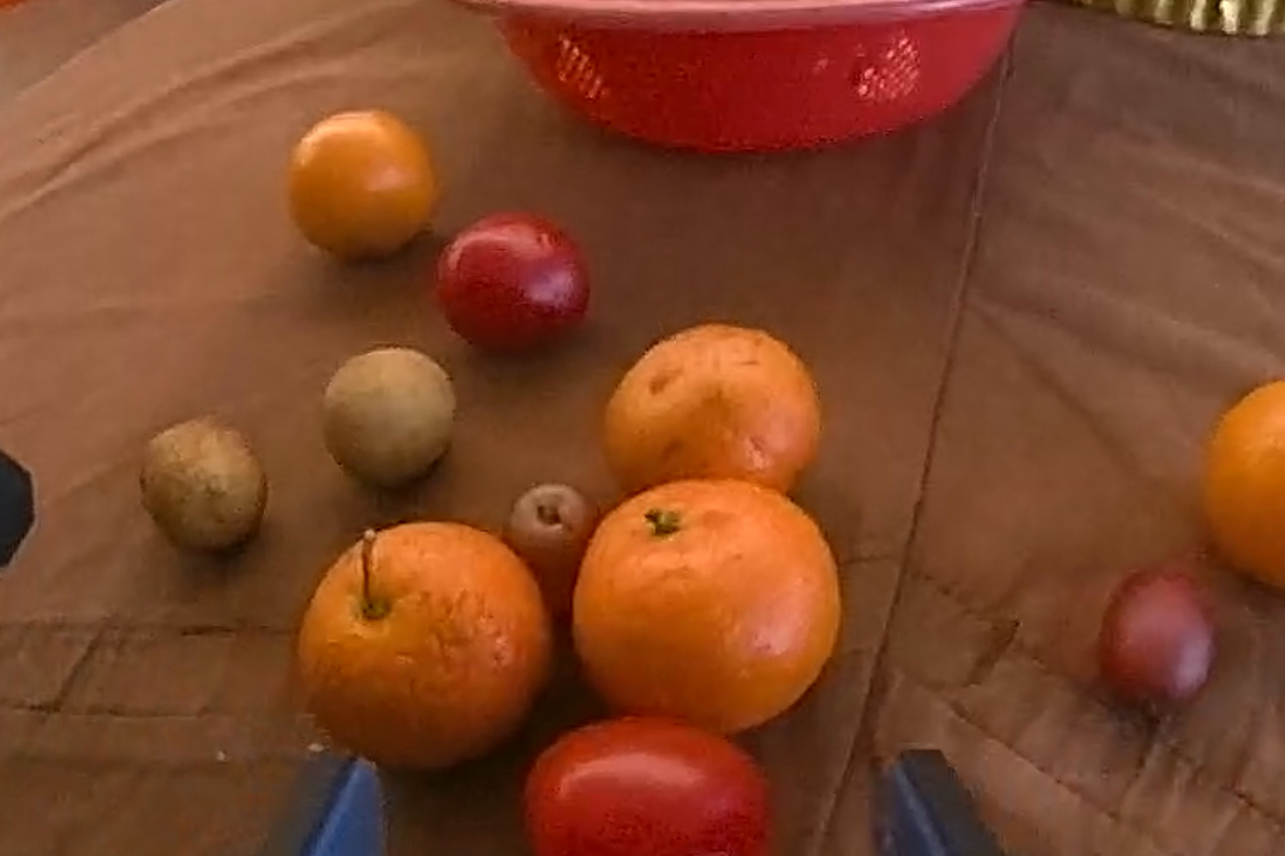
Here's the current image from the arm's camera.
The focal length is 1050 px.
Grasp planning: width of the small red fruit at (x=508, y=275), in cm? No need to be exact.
The small red fruit at (x=508, y=275): about 3 cm.
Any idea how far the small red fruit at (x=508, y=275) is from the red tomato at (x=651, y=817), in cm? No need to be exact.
That's roughly 12 cm.
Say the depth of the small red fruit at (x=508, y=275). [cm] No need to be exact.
Depth: 21 cm.
